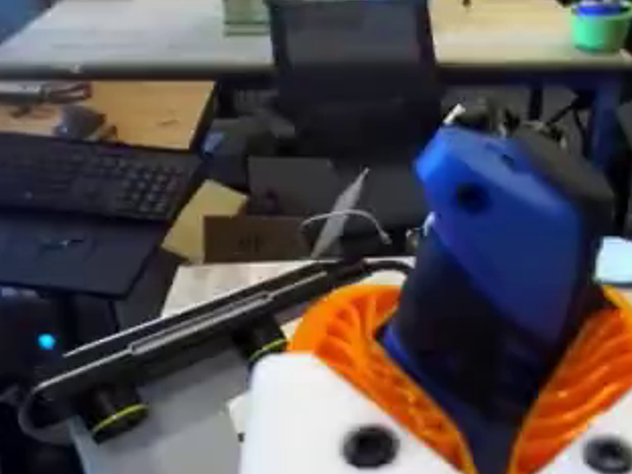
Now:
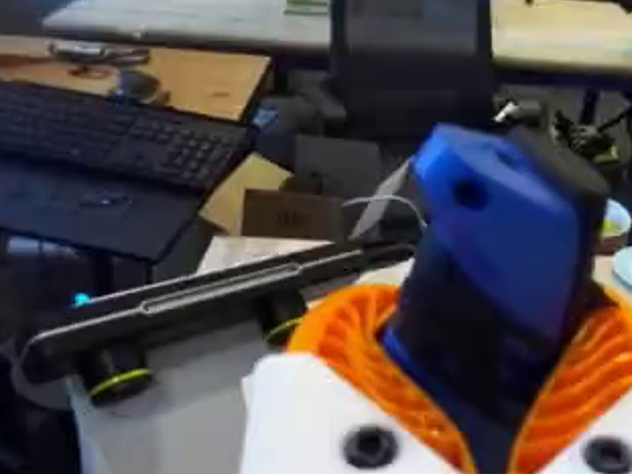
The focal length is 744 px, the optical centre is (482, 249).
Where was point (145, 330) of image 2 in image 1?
[134, 369]
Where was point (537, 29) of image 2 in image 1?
[476, 30]
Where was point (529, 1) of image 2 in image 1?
[466, 2]
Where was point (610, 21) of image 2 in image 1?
[546, 16]
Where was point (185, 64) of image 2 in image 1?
[128, 95]
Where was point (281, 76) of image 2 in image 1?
[226, 99]
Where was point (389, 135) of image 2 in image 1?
[341, 149]
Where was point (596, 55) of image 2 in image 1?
[536, 52]
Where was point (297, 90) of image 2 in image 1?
[244, 112]
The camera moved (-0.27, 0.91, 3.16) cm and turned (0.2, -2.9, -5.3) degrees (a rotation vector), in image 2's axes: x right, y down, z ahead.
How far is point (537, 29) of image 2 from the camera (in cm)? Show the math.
In image 1: (476, 30)
Lens distortion: small
Corrected for the turn = (476, 30) rotated by (-0.2, 2.9, 5.3) degrees = (534, 35)
Disparity in y = 35 - 29 = 6 px, too small to triangulate
Depth ~ 226.1 cm
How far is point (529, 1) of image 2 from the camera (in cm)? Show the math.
In image 1: (466, 2)
Lens distortion: small
Corrected for the turn = (466, 2) rotated by (-0.2, 2.9, 5.3) degrees = (526, 6)
Disparity in y = 6 - 1 = 5 px, too small to triangulate
Depth ~ 260.6 cm
